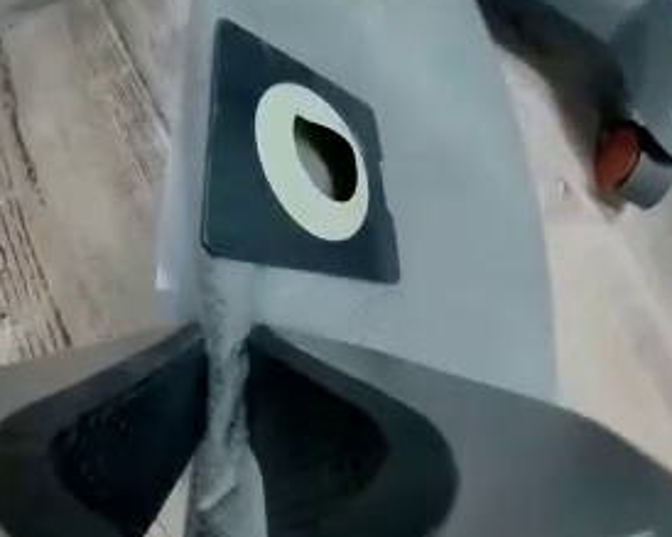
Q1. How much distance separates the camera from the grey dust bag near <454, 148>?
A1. ~20.4 centimeters

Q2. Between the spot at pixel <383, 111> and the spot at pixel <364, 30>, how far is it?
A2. ~6.1 centimeters

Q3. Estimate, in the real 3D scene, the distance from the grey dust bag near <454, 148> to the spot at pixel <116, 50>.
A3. ~23.5 centimeters

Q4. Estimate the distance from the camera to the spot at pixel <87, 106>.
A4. ~18.9 centimeters

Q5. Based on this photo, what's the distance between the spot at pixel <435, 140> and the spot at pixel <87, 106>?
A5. ~22.1 centimeters

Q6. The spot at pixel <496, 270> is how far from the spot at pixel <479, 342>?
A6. ~3.6 centimeters

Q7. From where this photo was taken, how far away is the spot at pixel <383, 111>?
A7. ~19.9 centimeters

